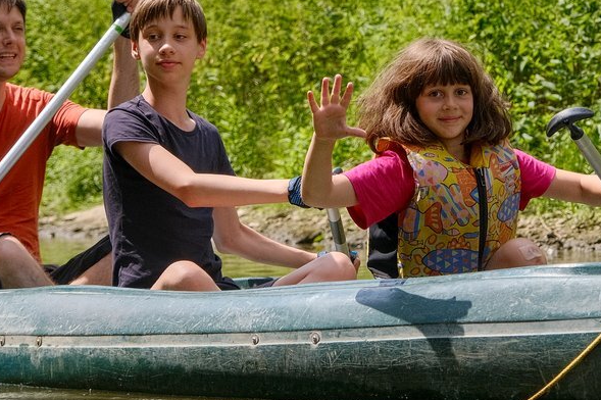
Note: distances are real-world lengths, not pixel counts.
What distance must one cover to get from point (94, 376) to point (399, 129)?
1595 mm

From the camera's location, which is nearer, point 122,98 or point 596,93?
point 122,98

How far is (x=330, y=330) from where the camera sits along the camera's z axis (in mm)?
8895

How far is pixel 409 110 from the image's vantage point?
8.85 meters

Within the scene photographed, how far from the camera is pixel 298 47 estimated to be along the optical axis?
889 inches

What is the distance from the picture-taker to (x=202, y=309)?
942 centimetres

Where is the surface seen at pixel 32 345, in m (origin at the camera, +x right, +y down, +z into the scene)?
(-0.82, 0.45, 10.15)

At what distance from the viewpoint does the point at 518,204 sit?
361 inches

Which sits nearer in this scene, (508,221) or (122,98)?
(508,221)

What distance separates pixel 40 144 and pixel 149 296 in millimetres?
1463

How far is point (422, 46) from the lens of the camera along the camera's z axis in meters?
8.84

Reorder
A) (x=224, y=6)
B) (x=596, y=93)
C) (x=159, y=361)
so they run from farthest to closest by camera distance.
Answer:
(x=224, y=6) > (x=596, y=93) > (x=159, y=361)

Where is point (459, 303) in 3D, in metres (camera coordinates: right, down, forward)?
(0.41, 0.27, 8.50)

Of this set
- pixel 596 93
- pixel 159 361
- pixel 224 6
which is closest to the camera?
pixel 159 361

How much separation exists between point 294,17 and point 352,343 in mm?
13964

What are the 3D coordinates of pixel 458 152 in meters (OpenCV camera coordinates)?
(0.42, -0.13, 8.87)

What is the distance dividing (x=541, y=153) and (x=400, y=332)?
34.7 feet

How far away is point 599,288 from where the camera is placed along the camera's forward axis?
26.9 feet

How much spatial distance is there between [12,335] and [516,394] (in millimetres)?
2325

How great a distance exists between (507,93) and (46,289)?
30.3 feet

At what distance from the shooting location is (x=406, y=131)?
879 cm

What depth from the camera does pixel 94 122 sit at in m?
11.0

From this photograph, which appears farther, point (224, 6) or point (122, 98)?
point (224, 6)
